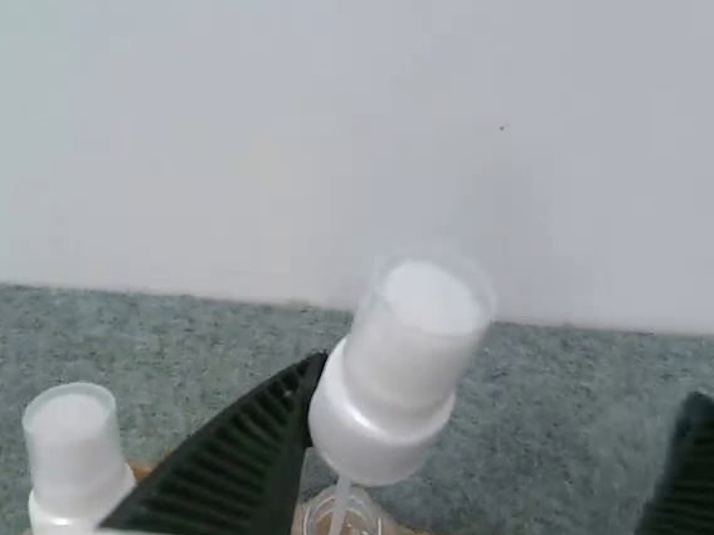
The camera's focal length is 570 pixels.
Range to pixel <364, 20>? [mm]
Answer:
It's about 252 mm away.
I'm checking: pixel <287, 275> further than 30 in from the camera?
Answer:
no
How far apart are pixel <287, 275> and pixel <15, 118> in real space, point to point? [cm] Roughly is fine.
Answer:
Roughly 16 cm in a straight line.
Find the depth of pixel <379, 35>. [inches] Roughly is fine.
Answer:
Maybe 10 in.
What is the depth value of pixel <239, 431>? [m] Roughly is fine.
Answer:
Roughly 0.10 m.
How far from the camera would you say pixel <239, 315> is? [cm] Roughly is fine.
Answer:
It's 36 cm away.
